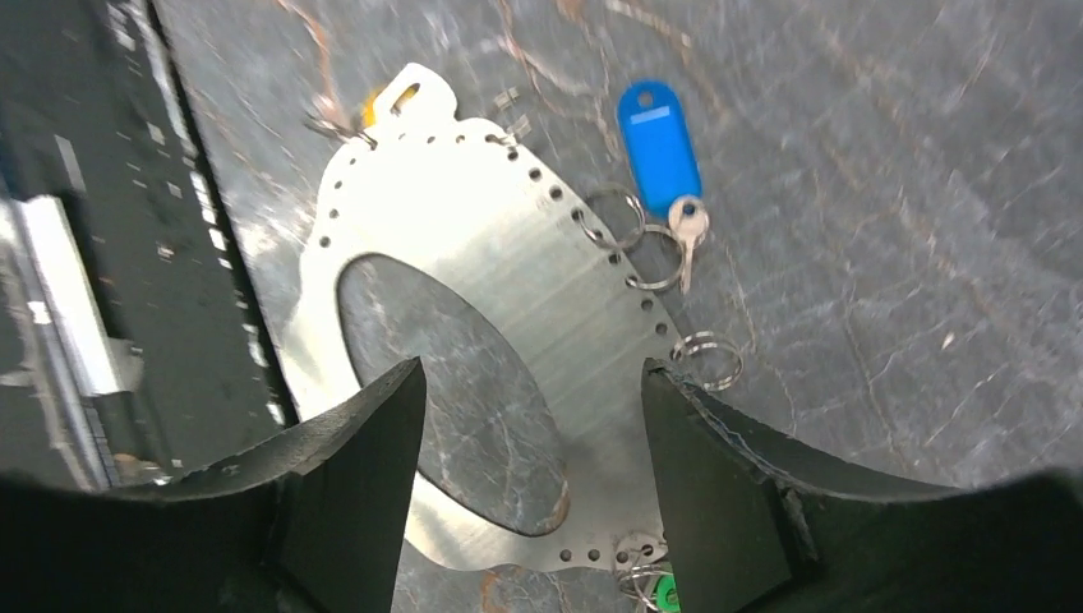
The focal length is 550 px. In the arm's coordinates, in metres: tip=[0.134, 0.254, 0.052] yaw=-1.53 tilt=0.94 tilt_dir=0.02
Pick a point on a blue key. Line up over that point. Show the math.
Blue key: at (648, 107)
Going straight down, the gripper lands at: (529, 363)
Error right in the image ≈ 0.041 m
Error up in the image ≈ 0.088 m
Image right, in the arm's axes = (cos(yaw), sin(yaw)) = (cos(-1.53), sin(-1.53)) = (0.041, -0.999)
Image up, in the arm's axes = (-sin(yaw), cos(yaw)) = (0.999, 0.041)
Move = error right · image right + error up · image up = 0.041 · (0.041, -0.999) + 0.088 · (0.999, 0.041) = (0.090, -0.037) m
New position = tip + move = (0.134, 0.254) + (0.090, -0.037) = (0.224, 0.217) m
Distance to move = √(0.090² + (-0.037)²) = 0.097 m
Lined up already (within 0.02 m)? 0.097 ≥ 0.02, so no
